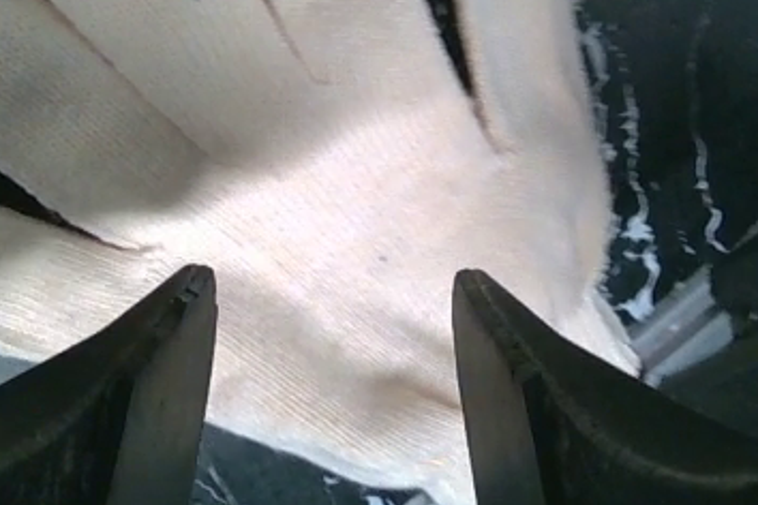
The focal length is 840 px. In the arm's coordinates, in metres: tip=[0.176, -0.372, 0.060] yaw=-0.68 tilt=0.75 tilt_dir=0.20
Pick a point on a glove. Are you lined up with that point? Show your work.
Glove: at (255, 114)
Going straight down, the gripper lands at: (249, 224)
Gap right in the picture ~ 0.001 m
Gap up in the picture ~ 0.024 m
Picture right, in the arm's axes = (cos(yaw), sin(yaw)) = (cos(-0.68), sin(-0.68)) = (0.778, -0.629)
Picture up, in the arm's axes = (-sin(yaw), cos(yaw)) = (0.629, 0.778)
Move = gap right * picture right + gap up * picture up = 0.001 * (0.778, -0.629) + 0.024 * (0.629, 0.778) = (0.016, 0.018) m
New position = tip + move = (0.176, -0.372) + (0.016, 0.018) = (0.192, -0.354) m
Distance to move = sqrt(0.016**2 + 0.018**2) = 0.024 m
Lined up (within 0.02 m)? 0.024 >= 0.02, so no
